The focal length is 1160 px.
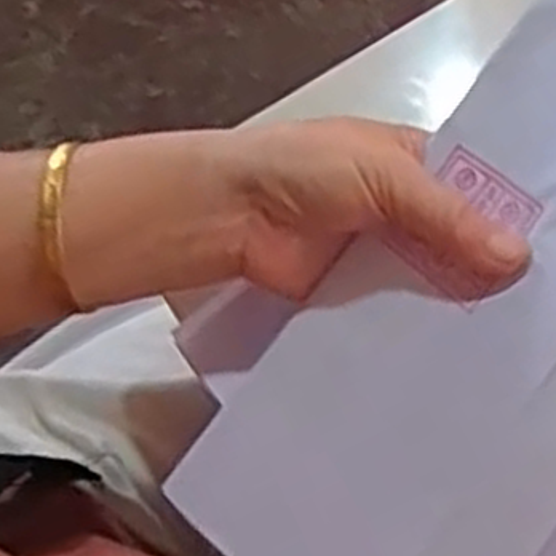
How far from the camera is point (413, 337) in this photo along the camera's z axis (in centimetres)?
43.1

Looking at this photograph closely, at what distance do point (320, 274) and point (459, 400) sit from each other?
7.4 cm

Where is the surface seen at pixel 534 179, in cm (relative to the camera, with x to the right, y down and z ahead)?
(9.4, -3.6, 41.9)

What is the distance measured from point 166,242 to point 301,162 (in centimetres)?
5.8

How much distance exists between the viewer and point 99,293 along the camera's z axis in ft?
1.46

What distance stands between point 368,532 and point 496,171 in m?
0.14

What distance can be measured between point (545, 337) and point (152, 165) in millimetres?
157

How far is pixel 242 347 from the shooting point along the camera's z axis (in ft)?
1.56

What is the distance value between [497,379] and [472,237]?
5.1 cm

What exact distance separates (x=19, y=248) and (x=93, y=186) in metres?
0.03

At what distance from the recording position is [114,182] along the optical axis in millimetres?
434

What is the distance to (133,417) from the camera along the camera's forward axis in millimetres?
592

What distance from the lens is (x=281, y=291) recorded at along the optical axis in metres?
0.46

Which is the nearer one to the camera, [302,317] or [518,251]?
[518,251]

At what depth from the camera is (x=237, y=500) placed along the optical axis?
447 millimetres

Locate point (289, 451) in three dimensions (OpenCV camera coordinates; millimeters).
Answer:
(5, 64, 443)

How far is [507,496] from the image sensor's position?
401 mm

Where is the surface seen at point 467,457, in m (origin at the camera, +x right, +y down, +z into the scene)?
(0.066, 0.062, 0.410)

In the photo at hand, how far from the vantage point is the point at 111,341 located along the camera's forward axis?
66.0cm
